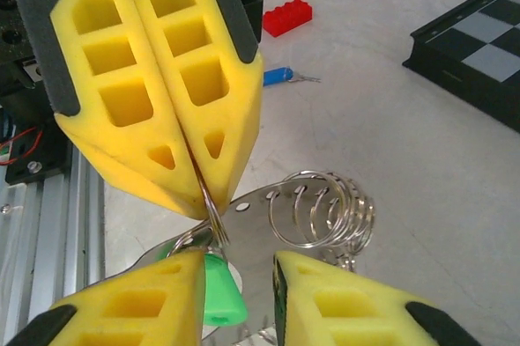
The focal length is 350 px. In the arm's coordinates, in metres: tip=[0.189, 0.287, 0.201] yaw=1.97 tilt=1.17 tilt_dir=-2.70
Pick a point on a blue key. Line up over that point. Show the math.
Blue key: at (278, 76)
Where the gripper would land: below the picture
Error right in the picture ~ 0.030 m
Error up in the picture ~ 0.287 m
Picture right, in the arm's axes = (cos(yaw), sin(yaw)) = (cos(1.97), sin(1.97)) = (-0.389, 0.921)
Picture up, in the arm's axes = (-sin(yaw), cos(yaw)) = (-0.921, -0.389)
Move = error right * picture right + error up * picture up = 0.030 * (-0.389, 0.921) + 0.287 * (-0.921, -0.389) = (-0.276, -0.084) m
Goal = tip + move = (0.189, 0.287) + (-0.276, -0.084) = (-0.087, 0.203) m
Distance to move = sqrt((-0.276)**2 + (-0.084)**2) = 0.288 m
Lined up already (within 0.02 m)? 0.288 >= 0.02, so no
